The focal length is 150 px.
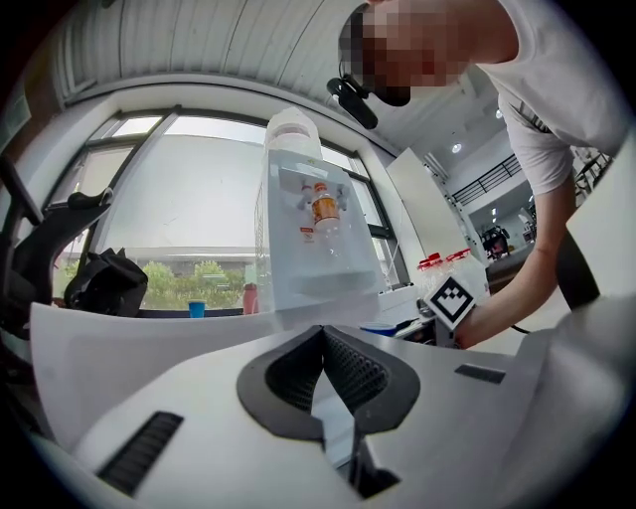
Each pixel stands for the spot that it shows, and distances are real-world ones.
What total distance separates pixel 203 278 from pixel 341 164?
202.8 centimetres

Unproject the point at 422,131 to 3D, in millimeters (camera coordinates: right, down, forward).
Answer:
(1981, -2301, 2029)

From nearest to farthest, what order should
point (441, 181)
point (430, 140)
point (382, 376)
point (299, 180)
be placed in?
point (382, 376)
point (299, 180)
point (441, 181)
point (430, 140)

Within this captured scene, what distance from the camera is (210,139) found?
3.397 ft

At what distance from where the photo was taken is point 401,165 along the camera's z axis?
148.9cm

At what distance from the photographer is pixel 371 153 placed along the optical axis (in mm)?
1880

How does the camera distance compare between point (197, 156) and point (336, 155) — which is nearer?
point (197, 156)

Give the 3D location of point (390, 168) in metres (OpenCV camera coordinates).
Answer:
(0.901, -1.062, 1.640)

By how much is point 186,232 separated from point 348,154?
232.9 centimetres

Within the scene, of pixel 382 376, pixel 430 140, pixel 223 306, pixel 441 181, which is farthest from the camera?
pixel 430 140

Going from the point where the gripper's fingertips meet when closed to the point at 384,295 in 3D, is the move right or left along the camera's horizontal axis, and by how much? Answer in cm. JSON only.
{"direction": "right", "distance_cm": 37.4}

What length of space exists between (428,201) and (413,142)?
2147mm

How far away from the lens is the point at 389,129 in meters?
2.054

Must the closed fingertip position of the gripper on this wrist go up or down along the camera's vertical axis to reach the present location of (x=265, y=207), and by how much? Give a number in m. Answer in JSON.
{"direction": "up", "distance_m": 0.155}

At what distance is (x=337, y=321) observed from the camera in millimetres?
304

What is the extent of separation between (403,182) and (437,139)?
215.6 cm

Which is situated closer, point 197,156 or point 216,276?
point 216,276

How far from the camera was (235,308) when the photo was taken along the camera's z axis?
68.2cm

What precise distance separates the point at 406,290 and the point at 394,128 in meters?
2.793

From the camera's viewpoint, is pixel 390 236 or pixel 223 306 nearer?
pixel 223 306

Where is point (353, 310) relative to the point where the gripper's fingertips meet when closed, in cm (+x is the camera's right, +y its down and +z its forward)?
(7.4, 8.4, 22.5)

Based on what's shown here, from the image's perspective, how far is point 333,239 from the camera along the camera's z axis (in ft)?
1.213

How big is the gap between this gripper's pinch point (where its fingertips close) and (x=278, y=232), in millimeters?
222

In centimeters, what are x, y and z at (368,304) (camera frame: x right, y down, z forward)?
(12.7, 13.4, 36.2)

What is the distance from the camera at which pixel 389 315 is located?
774 millimetres

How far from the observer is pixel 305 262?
0.305m

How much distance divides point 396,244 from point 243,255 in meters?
1.552
